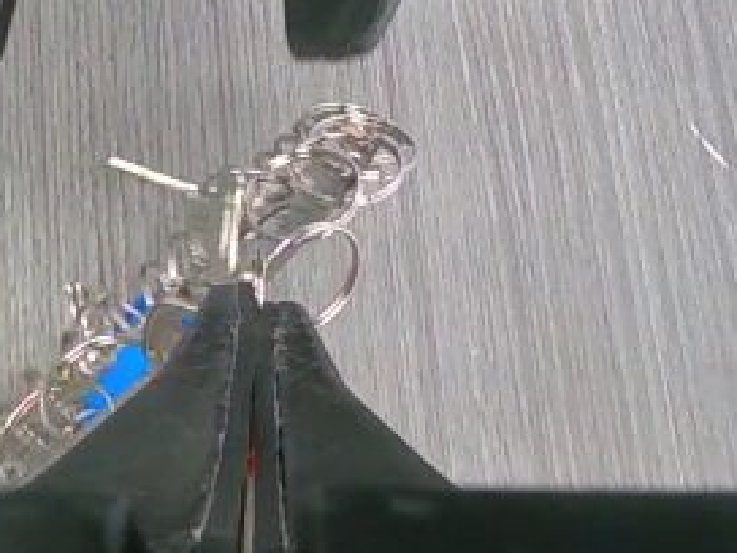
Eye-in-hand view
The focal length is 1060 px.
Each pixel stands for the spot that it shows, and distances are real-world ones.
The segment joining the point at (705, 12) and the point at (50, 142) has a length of 0.288 metres.
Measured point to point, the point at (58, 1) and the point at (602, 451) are 0.244 metres apart.
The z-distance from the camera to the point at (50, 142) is 0.323 metres.
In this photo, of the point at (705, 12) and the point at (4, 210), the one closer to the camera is the point at (4, 210).
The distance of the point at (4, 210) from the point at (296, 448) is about 0.248 metres.
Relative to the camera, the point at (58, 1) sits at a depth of 0.332 metres.
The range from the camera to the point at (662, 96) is 0.439 metres.
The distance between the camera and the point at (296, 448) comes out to 0.091 metres.
